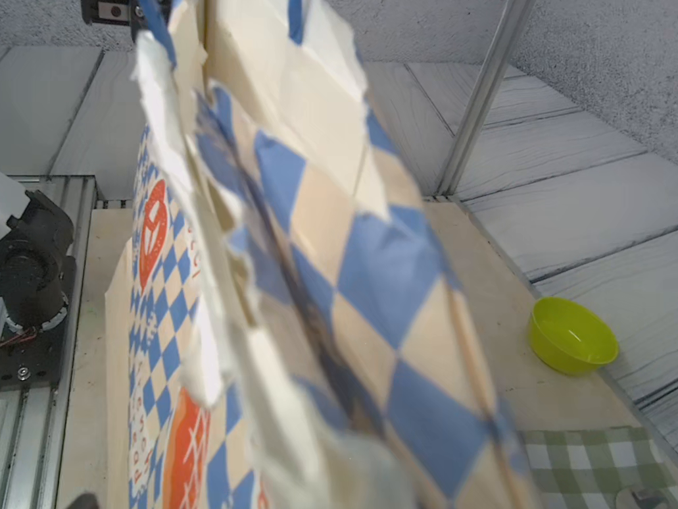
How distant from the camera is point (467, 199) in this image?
2.998 ft

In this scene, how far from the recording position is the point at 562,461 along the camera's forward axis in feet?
1.727

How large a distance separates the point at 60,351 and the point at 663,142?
792 millimetres

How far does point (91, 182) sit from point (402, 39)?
0.570 m

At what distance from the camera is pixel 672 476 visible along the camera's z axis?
0.549m

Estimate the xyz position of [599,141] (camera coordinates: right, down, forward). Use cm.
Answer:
(37.2, -15.4, 70.5)

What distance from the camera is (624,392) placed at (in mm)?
639

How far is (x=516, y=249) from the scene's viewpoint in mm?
808

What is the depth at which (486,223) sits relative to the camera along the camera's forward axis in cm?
86.9

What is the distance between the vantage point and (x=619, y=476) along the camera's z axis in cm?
52.6

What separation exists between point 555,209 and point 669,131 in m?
0.168

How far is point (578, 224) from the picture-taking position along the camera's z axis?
0.721 metres

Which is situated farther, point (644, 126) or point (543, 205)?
point (543, 205)

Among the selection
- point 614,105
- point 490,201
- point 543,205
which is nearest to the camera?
point 614,105

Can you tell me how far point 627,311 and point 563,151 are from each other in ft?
0.796

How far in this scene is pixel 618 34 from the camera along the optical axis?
67.2 cm

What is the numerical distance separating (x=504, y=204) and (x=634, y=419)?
1.193ft

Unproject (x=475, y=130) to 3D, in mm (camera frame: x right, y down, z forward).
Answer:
(250, -218, 875)

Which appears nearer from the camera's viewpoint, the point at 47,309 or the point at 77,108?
the point at 47,309

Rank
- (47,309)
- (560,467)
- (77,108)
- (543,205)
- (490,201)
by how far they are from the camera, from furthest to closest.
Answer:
(490,201), (543,205), (77,108), (560,467), (47,309)

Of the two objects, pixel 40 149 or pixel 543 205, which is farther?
pixel 543 205

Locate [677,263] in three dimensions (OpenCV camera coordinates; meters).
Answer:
(0.413, 0.010, 0.615)

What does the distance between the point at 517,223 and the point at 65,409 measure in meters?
0.730
